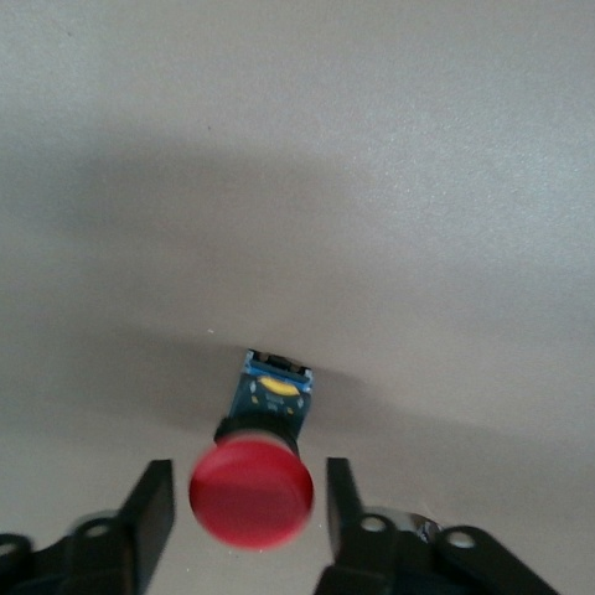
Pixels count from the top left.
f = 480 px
Along the camera's viewing axis, the red button is 142 mm out.
